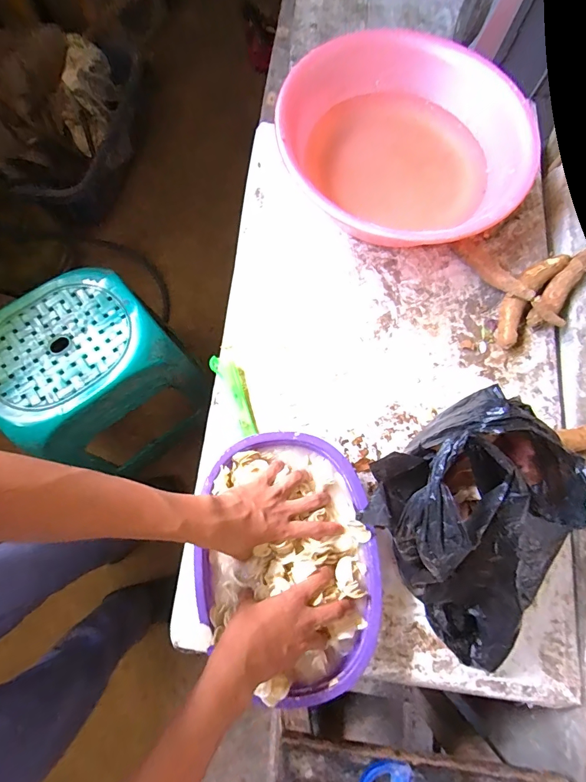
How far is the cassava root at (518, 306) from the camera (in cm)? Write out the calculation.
Opposite edges: (562, 254), (502, 349)
Actual size ~ 18.8 cm
Size in pixels = sqrt((562 - 502)**2 + (349 - 254)**2) = 112 px
Focal length ~ 400 px
Depth = focal length * actual size / size in pixels = 400 * 18.8 / 112 = 67.1 cm
